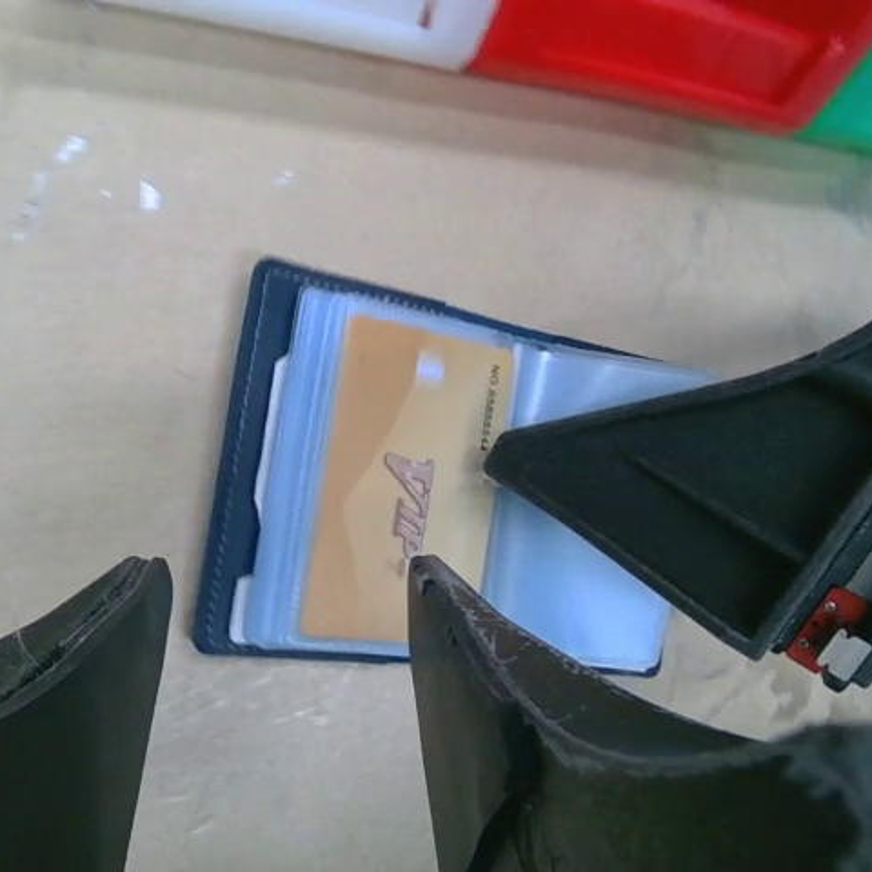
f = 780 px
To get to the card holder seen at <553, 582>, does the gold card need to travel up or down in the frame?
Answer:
down
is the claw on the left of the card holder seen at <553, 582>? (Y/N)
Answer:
Y
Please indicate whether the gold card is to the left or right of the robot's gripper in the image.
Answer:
right
